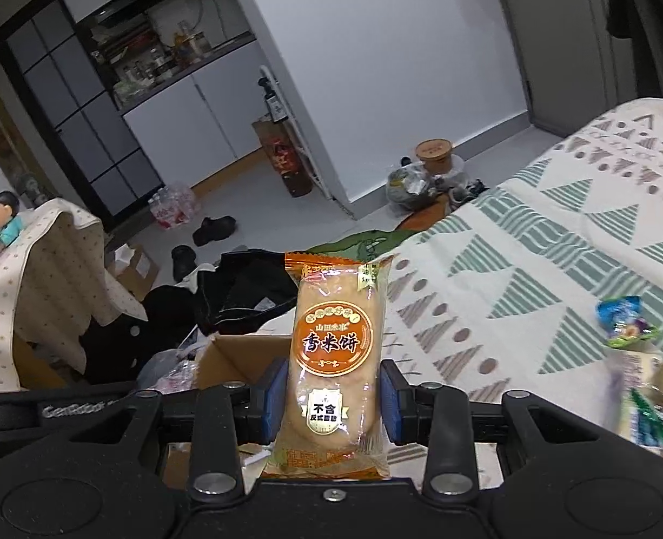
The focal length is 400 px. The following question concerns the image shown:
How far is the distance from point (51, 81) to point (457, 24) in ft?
8.741

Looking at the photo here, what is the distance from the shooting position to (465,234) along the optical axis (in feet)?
1.572

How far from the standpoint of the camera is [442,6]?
120.0cm

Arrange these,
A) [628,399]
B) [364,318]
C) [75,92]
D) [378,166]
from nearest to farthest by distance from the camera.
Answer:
[364,318], [628,399], [378,166], [75,92]

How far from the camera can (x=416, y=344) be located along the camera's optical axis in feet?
1.273

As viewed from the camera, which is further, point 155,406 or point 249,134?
point 249,134

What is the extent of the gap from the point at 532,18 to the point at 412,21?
0.476m

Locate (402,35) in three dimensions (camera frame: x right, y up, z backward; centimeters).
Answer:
(24.6, 81.1, -122.4)

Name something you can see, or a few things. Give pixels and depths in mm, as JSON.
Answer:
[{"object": "rice cracker packet", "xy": [334, 362], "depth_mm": 127}, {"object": "patterned bedspread", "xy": [539, 265], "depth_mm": 391}]

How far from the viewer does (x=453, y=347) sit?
361 mm

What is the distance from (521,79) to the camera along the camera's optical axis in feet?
4.689

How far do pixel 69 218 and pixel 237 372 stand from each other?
463mm

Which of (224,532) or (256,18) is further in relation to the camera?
(256,18)

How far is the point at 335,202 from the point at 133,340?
95.9cm

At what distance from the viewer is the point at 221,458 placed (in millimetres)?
63

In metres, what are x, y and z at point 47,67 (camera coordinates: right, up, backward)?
(-2.029, 1.434, -2.082)

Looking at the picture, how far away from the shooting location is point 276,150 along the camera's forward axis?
1.734m

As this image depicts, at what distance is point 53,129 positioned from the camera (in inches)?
90.65
